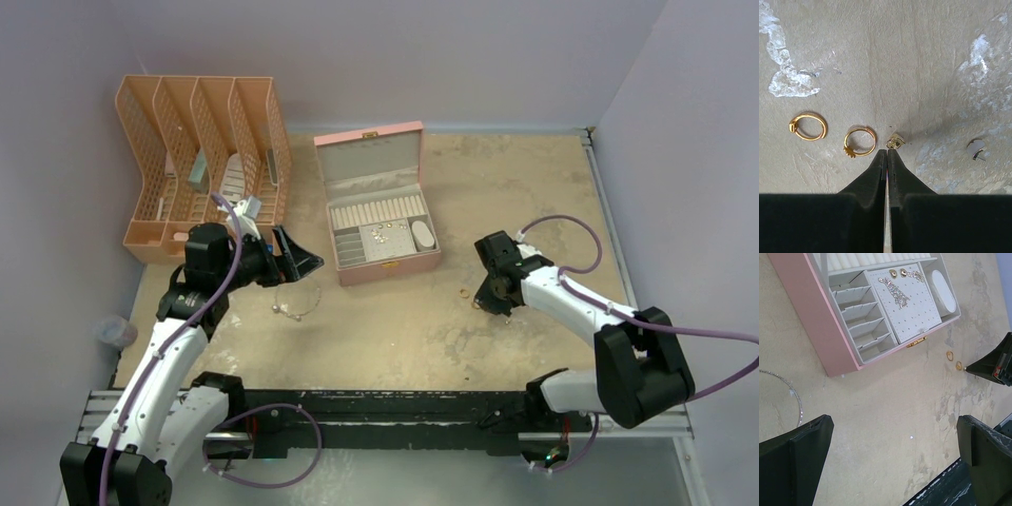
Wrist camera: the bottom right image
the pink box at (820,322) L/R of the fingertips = left
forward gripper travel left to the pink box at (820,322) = 14.1 centimeters
